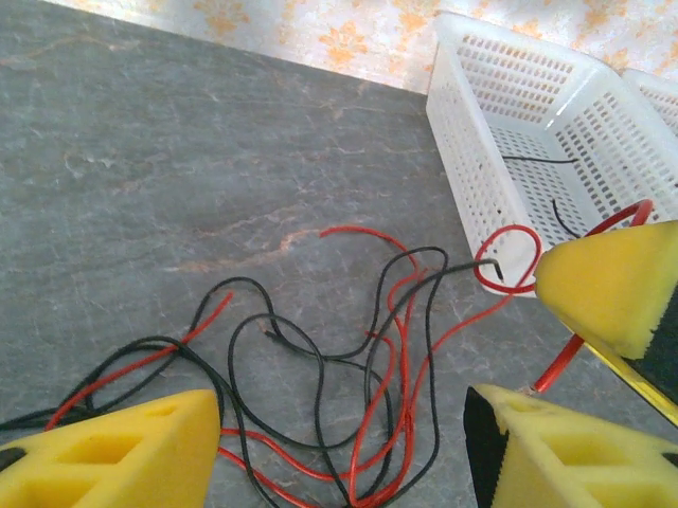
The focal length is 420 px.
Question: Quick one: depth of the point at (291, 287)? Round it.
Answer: It's 0.33 meters away.

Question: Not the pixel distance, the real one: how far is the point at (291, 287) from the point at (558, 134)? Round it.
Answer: I'd say 0.46 meters.

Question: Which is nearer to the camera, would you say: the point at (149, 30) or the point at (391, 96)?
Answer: I'd say the point at (149, 30).

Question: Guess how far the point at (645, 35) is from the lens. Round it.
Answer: Approximately 0.52 meters.

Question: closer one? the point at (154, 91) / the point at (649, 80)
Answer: The point at (154, 91) is the nearer one.

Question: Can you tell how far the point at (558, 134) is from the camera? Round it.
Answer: About 0.57 meters.

